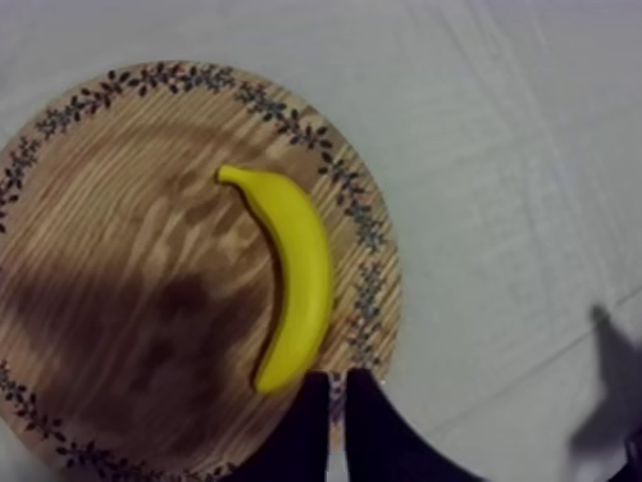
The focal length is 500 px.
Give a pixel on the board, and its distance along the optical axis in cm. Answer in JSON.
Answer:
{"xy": [90, 296], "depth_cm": 32.2}

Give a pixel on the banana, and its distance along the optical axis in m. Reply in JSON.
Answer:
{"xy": [297, 276], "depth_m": 0.330}

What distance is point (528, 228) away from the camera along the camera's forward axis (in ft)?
1.273

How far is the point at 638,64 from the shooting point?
17.83 inches

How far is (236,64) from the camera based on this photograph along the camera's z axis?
1.212 ft

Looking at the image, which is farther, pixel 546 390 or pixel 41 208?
pixel 546 390

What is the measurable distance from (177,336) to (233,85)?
188 mm

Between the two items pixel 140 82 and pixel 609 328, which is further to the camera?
pixel 609 328

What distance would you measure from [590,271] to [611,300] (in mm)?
38

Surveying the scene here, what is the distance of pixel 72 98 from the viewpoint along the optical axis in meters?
0.335

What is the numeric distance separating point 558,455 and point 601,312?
13.3 cm

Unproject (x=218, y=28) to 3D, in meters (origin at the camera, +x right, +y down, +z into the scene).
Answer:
(-0.084, -0.174, 0.375)

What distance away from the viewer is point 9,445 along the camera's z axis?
0.293 metres

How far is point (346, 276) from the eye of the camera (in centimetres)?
34.8

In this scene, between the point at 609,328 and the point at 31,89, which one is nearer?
the point at 31,89

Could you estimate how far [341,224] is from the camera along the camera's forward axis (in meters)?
0.353

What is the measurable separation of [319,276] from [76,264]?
0.174 meters

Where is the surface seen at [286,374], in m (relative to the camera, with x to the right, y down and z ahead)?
(-0.023, 0.090, 0.325)

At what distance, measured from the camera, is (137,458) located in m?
0.309
